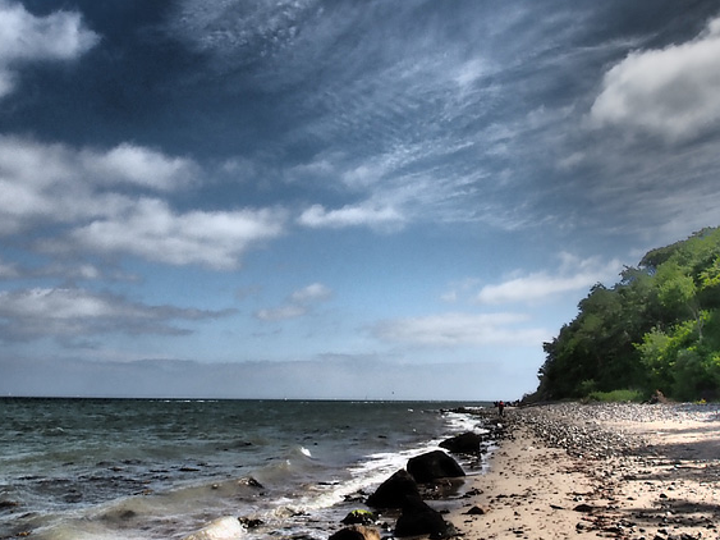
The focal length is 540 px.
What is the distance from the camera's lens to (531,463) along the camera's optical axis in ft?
66.2

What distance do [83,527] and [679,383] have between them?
47.3 meters

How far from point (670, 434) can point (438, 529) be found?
16381mm

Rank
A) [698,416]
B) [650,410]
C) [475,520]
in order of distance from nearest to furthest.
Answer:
1. [475,520]
2. [698,416]
3. [650,410]

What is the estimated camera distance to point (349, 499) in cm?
1600

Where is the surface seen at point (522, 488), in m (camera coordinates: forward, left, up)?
(14.88, -4.47, -5.93)

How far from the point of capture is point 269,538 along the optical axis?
38.2 feet

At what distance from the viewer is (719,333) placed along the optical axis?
145 feet

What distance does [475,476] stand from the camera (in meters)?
19.0

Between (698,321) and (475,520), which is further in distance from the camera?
(698,321)

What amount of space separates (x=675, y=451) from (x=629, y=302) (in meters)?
56.1

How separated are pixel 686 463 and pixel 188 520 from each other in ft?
42.7

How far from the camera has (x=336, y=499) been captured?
16.1 metres

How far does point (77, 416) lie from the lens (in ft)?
265

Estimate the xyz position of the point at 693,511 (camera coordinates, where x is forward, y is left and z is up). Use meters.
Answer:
(9.20, -5.71, -4.10)

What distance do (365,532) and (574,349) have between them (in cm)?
7446

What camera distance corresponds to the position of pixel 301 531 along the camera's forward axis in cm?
1198

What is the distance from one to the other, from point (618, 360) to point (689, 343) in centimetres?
2205

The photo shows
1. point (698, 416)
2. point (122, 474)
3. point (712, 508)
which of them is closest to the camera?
point (712, 508)

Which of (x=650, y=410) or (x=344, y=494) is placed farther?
(x=650, y=410)

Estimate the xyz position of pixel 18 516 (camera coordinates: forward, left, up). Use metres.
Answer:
(14.19, 8.56, -6.18)

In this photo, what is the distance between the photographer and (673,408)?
3840 cm

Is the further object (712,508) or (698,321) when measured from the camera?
(698,321)
